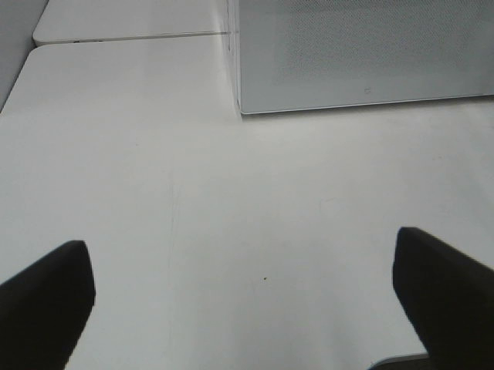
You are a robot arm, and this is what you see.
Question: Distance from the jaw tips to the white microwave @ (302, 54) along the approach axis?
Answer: I'd say 15.2 inches.

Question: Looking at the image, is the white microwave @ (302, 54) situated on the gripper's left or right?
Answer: I'm going with right.

